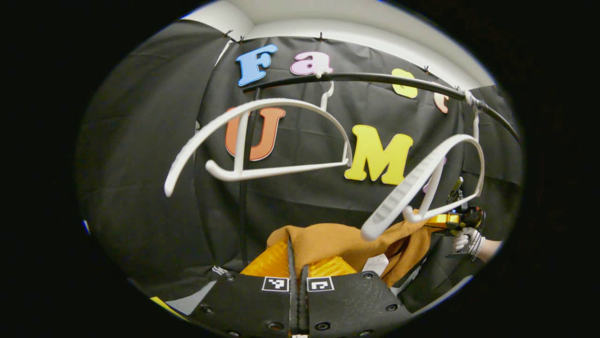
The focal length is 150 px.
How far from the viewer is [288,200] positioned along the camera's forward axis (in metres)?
0.69

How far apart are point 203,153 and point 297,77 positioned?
2.228ft

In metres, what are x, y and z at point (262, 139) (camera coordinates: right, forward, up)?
(-0.173, 0.619, 0.159)

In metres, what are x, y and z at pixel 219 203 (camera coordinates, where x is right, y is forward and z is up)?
(-0.457, 0.720, -0.190)

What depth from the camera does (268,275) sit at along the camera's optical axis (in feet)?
0.24

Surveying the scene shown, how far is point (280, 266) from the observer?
0.08 metres

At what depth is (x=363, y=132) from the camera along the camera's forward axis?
0.61 m

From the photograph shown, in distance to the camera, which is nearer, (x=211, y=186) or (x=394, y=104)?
(x=394, y=104)

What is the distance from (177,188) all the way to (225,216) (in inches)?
12.82

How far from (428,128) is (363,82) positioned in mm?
459

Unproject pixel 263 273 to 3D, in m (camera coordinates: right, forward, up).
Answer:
(-0.025, 0.073, -0.073)

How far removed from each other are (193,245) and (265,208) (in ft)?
1.80

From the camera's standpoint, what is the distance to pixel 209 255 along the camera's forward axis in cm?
72.0

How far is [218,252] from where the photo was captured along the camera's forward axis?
761 mm

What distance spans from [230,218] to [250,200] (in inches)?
8.88

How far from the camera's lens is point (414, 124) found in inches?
23.36

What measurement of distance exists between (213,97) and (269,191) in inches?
24.28

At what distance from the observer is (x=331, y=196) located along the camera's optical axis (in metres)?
0.68

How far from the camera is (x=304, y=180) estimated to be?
662 mm
